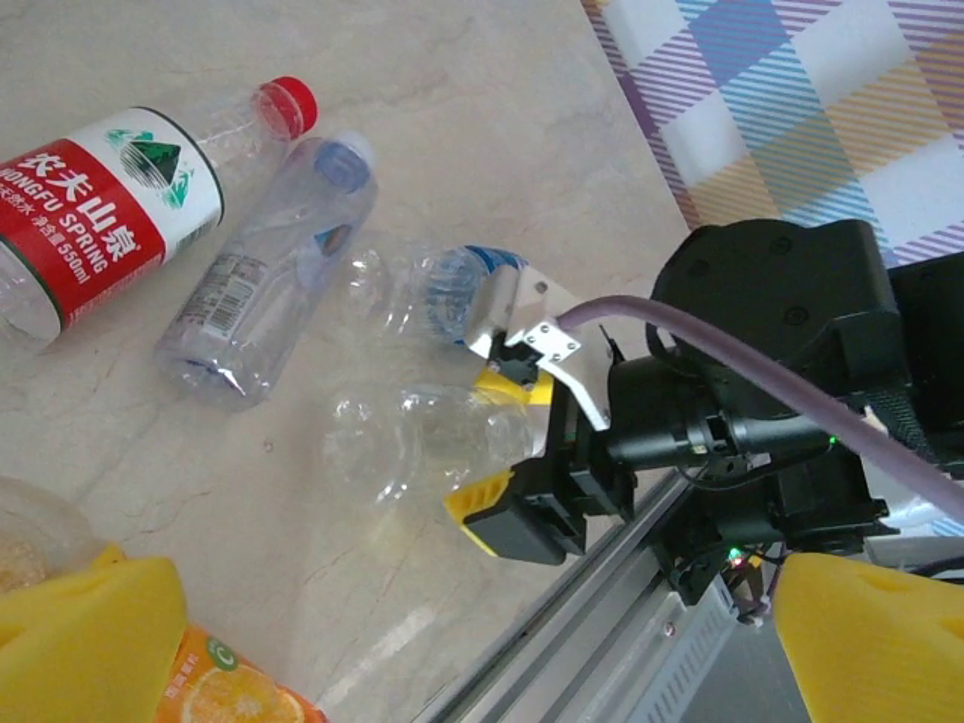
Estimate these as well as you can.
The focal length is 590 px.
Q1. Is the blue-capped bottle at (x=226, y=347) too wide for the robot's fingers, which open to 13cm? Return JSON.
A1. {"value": false}

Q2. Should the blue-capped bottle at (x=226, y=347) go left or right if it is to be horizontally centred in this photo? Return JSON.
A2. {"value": "right"}

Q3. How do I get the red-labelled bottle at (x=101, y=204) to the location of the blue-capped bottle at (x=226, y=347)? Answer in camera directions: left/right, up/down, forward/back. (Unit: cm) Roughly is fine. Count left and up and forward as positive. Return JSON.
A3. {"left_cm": -4, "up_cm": -6, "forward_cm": 3}

